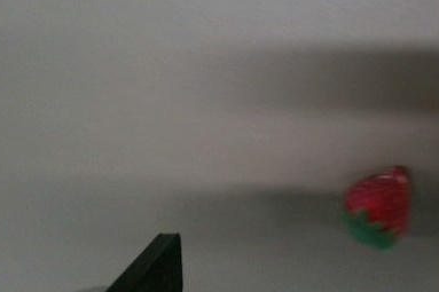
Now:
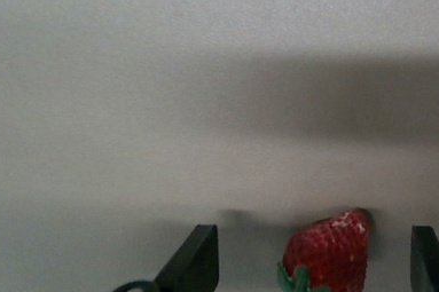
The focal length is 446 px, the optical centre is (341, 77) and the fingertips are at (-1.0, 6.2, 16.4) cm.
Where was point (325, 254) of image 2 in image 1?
[375, 199]
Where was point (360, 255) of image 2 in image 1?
[403, 200]
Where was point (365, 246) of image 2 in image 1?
[406, 193]
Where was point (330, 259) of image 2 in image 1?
[380, 203]
